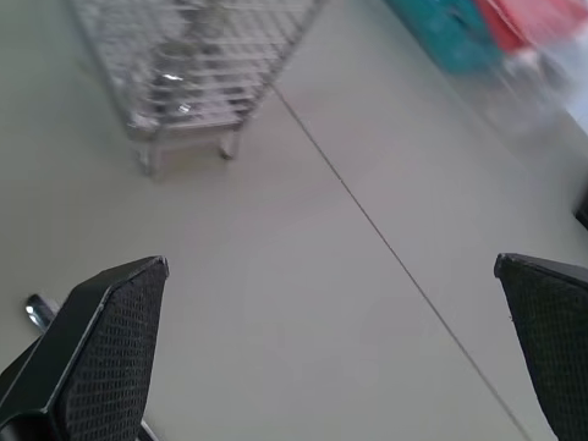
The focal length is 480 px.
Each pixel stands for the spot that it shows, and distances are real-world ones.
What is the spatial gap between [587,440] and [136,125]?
23.4cm

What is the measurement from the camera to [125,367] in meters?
0.074

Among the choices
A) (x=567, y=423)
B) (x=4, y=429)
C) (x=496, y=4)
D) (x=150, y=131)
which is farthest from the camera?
(x=496, y=4)

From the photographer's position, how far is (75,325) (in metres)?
0.064

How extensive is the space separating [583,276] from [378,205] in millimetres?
289

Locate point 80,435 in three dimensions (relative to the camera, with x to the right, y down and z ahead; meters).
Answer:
(-0.027, 0.027, 0.057)

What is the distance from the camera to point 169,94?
242 millimetres

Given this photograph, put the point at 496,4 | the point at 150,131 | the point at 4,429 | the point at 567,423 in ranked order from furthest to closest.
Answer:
1. the point at 496,4
2. the point at 150,131
3. the point at 567,423
4. the point at 4,429

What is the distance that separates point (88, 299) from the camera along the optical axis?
0.070 metres

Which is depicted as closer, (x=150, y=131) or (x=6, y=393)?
(x=6, y=393)

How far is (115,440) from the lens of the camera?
2.66 inches

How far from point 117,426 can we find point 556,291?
7.3 cm

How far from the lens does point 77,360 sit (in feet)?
0.193

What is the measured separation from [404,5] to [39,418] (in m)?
0.572

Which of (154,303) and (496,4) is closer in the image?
(154,303)

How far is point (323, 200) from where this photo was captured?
1.112 feet

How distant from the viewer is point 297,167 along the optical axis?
1.122 ft

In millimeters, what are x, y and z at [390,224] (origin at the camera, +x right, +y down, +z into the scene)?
(71, 3, 364)

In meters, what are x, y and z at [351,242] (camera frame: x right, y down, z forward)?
(0.039, 0.015, 0.332)

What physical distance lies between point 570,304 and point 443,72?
0.511 meters

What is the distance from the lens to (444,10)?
513 millimetres

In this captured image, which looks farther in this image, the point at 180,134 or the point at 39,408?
the point at 180,134
